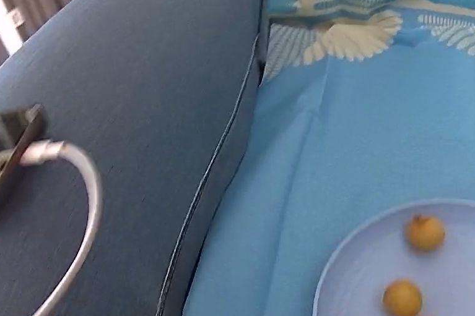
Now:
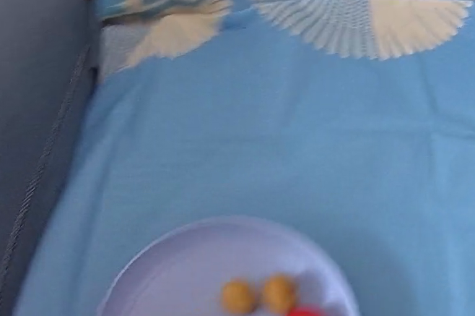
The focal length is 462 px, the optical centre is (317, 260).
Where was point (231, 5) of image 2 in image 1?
[401, 23]
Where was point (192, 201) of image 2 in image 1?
[402, 188]
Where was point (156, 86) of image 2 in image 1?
[339, 83]
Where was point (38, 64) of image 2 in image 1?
[225, 33]
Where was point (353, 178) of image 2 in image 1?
out of view
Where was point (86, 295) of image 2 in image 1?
[287, 268]
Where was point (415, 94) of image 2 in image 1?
out of view
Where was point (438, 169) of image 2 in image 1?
out of view
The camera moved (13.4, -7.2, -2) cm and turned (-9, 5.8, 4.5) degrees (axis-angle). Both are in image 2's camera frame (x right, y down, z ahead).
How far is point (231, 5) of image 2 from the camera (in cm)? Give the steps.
Same point in image 1: (401, 23)
Lens distortion: too large to triangulate
Estimated depth ≈ 49.3 cm
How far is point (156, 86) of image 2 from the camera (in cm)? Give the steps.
Same point in image 1: (339, 83)
Lens distortion: too large to triangulate
Estimated depth ≈ 45.0 cm
